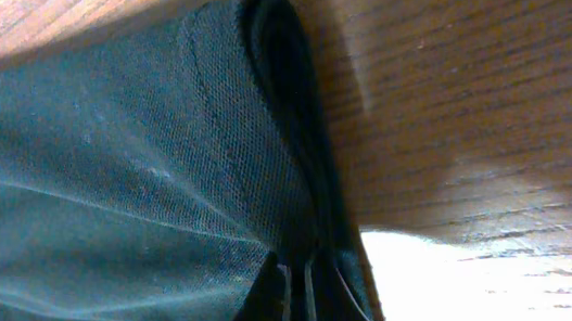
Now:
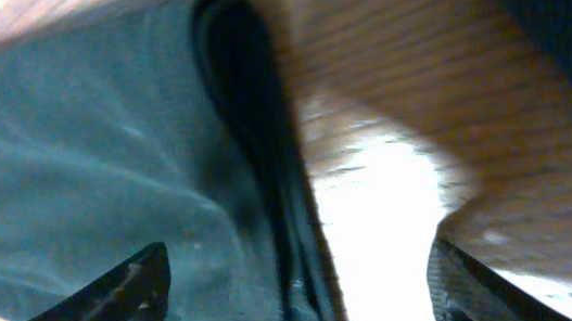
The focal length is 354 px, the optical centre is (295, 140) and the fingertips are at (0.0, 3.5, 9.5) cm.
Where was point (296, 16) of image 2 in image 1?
[350, 29]
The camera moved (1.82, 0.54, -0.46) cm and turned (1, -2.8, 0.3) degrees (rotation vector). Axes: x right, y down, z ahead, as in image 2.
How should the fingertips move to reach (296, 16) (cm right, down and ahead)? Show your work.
Match in image 1: (350, 29)
Lens distortion: small
Without the rotation = (350, 29) rotated by (-1, 2.8, -0.3) degrees = (367, 34)
Parallax in x = 367 - 296 = 71 px
Pixels from centre = 367 - 295 = 72 px
Depth = (focal length * move right - pixels from centre * move ahead) / parallax = (354 * 1.82 - 72 * (-0.46)) / 71 = (644.28 - (-33.12)) / 71 = 677.4 / 71 = 9.5 cm
Right of the camera = (x - centre x) * depth / focal length = (296 - 295) * 9.5 / 354 = 0.0 cm
Down from the camera = (y - centre y) * depth / focal length = (16 - 140) * 9.5 / 354 = -3.3 cm
Offset = (right, down, depth) - fingertips = (0.0, -3.3, 9.5) - (0.0, 3.5, 9.5) = (0.0, -6.8, 0.0) cm
Would the fingertips close on that exact spot? no
